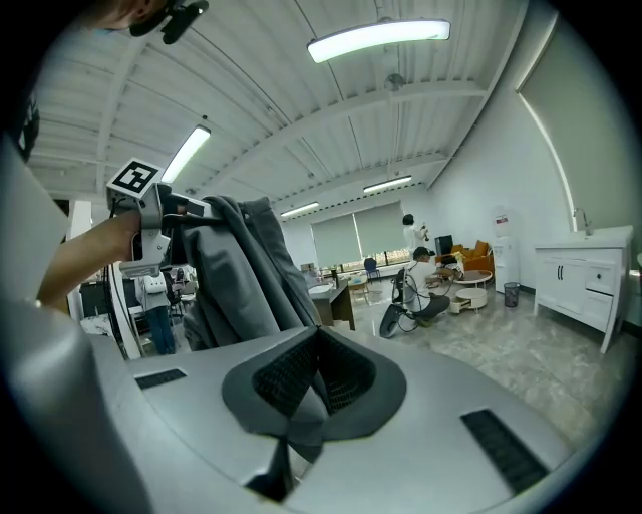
Q1. What distance is the surface at (335, 127) from the camera at? Roughly is fine. Tell me briefly.
A1. I'd estimate 1.8 m.

Q2. In three-dimensional space, how far apart are the surface at (320, 166) and the surface at (447, 244)? Roughly is fine. Tell me briefly.
A2. I get 3.9 m.

Q3. How far is the surface at (447, 244) from me, looking through this camera? Roughly is fine. Tell me briefly.
A3. About 3.5 m.

Q4. Check whether the distance from the camera to the surface at (343, 318) exceeds 1 m. Return a boolean.
A4. True

Q5. Tell me by how much the surface at (290, 155) is farther from the camera than the surface at (419, 283). Roughly is fine. Tell me briefly.
A5. Something like 0.7 m.

